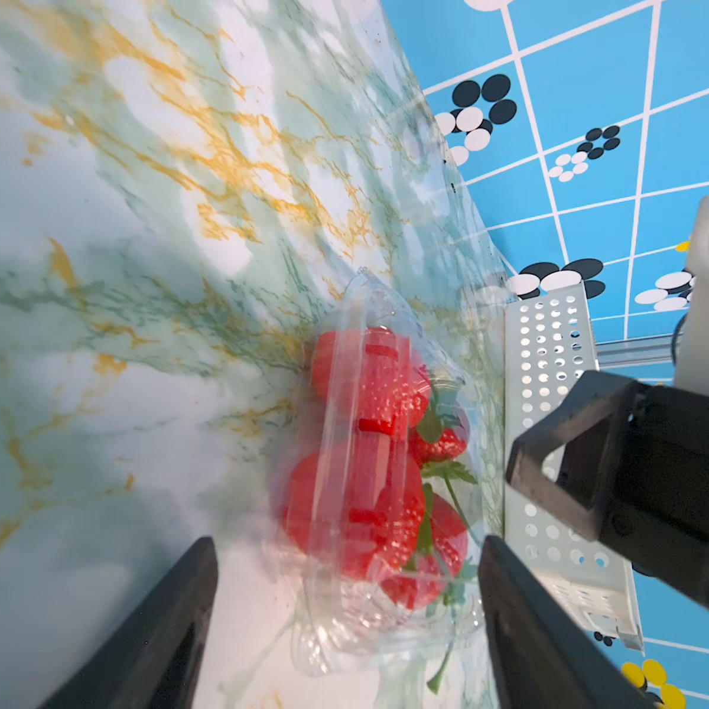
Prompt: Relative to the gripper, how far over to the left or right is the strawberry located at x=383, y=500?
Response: right: 1.3 centimeters

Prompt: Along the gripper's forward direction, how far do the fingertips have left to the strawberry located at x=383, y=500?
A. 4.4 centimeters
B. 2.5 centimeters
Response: B. 2.5 centimeters

